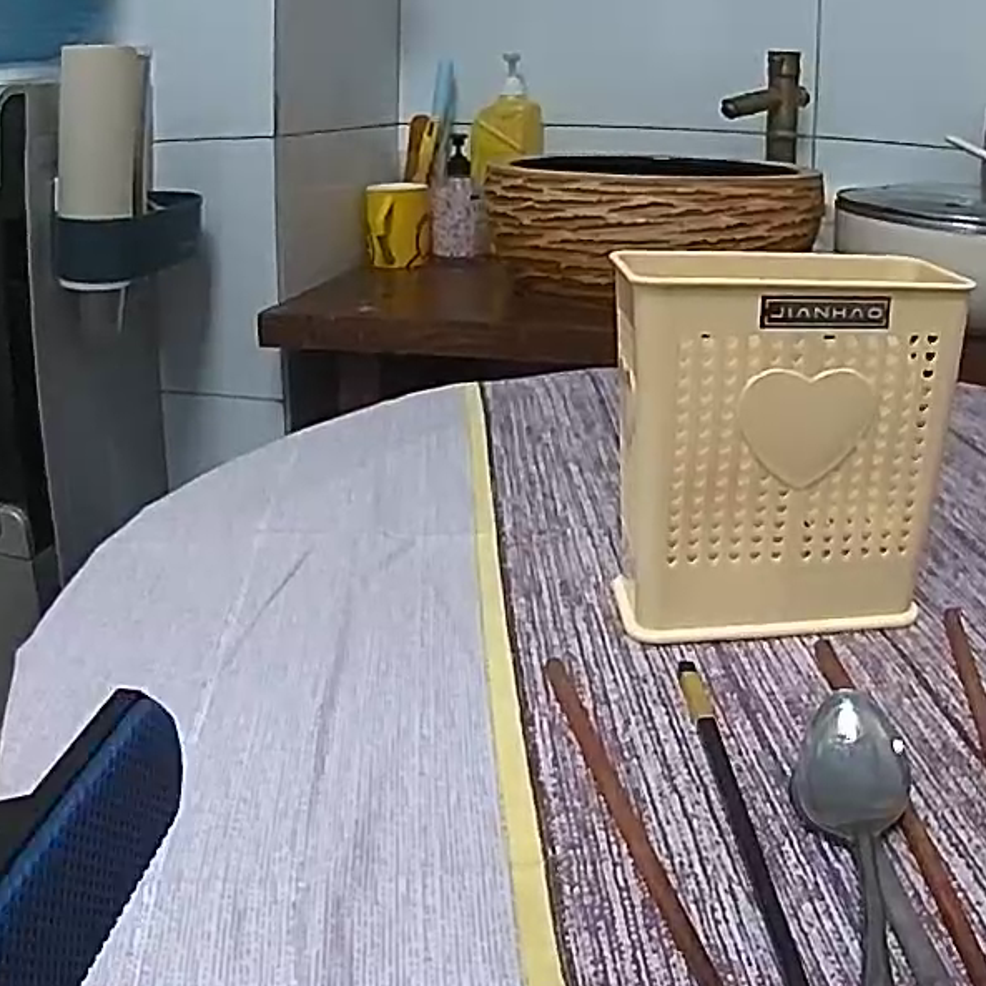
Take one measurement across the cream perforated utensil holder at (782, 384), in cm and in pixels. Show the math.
Actual size ≈ 13.4 cm
Edges: (622, 447), (943, 447)
Size in the image = 943 - 622 = 321 px
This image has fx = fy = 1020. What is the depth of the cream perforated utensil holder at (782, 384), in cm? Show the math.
Depth = focal length * actual size / size in the image = 1020 * 13.4 / 321 = 42.6 cm
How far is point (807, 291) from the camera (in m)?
0.378
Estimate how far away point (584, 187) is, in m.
0.984
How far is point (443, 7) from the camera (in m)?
1.362
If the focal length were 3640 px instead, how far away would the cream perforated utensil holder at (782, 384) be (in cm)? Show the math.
Depth = focal length * actual size / size in the image = 3640 * 13.4 / 321 = 152.0 cm
